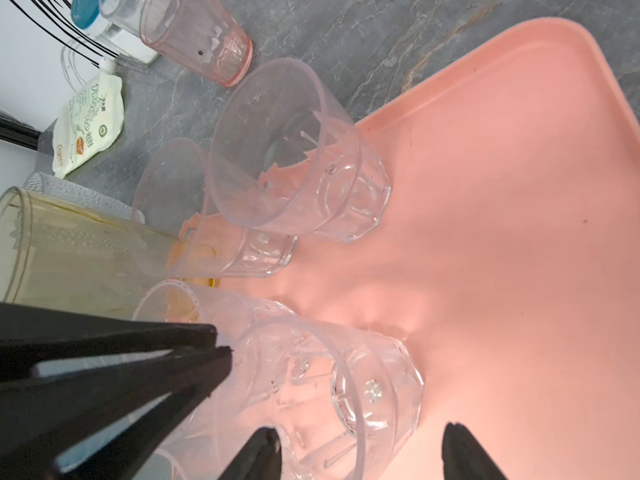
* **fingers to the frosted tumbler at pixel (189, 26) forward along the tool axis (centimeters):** 27.6
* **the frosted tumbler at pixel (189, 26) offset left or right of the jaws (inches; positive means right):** -5.6
